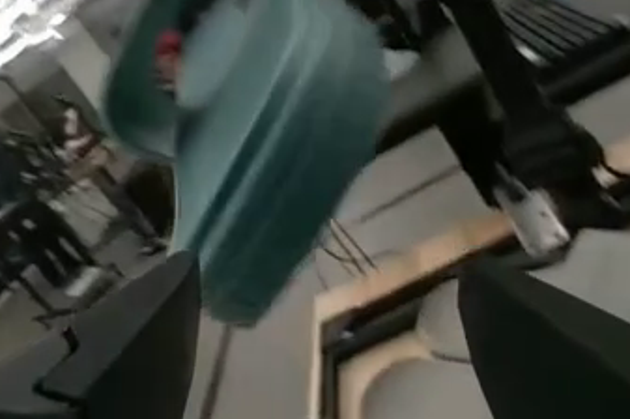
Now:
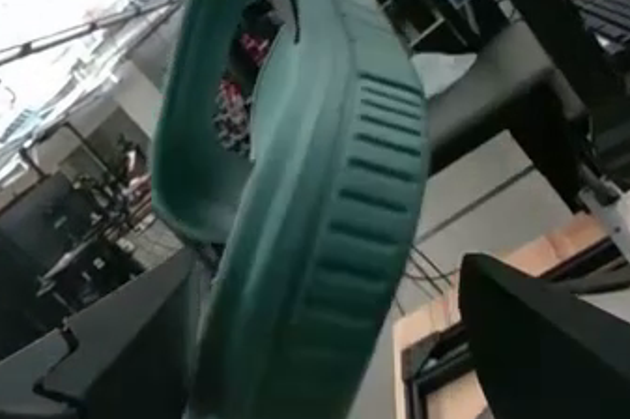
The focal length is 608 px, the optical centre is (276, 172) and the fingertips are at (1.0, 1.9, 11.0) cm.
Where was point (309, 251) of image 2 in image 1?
[270, 208]
